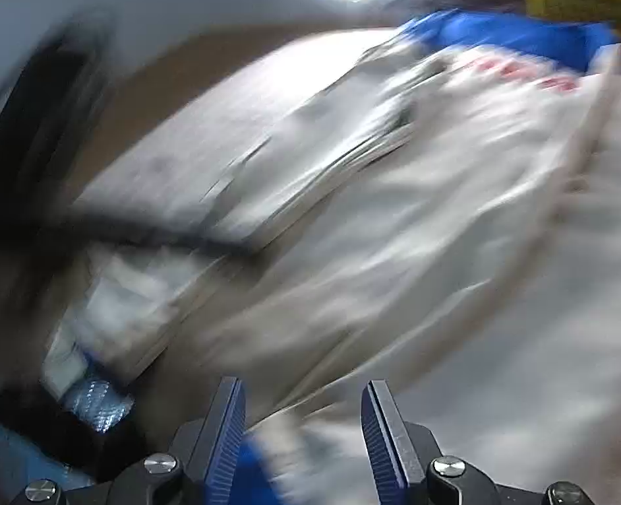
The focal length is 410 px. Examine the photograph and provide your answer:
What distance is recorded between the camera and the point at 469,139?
0.34m

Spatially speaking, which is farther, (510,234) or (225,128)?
(225,128)

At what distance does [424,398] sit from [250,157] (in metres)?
0.30

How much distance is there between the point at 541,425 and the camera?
0.588ft

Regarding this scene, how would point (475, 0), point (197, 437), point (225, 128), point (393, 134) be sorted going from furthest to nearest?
point (475, 0) → point (225, 128) → point (393, 134) → point (197, 437)

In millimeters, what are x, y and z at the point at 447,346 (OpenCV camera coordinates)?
(82, 55, 228)

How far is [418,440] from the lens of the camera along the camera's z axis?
8.3cm

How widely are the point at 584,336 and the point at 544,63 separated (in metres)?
0.39

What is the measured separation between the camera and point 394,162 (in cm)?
34.4

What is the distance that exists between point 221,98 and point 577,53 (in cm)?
55.9

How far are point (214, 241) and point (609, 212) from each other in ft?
0.92

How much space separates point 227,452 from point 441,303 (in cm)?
18.8

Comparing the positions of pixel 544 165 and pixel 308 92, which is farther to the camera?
pixel 308 92

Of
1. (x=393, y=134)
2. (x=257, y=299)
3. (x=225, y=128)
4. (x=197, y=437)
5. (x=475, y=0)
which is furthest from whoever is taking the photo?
(x=475, y=0)

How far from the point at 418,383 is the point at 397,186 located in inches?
6.47

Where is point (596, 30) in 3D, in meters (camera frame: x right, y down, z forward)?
(0.387, -0.306, 0.384)

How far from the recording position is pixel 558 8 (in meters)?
0.75

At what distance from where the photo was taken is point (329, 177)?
1.085ft

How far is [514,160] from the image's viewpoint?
30.8 centimetres

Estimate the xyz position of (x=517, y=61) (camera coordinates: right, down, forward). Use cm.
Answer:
(26.5, -24.7, 42.9)

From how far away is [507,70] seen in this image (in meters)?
0.42

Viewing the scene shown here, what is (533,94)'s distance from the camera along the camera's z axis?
0.37 meters

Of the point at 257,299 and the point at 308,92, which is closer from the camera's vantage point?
the point at 257,299
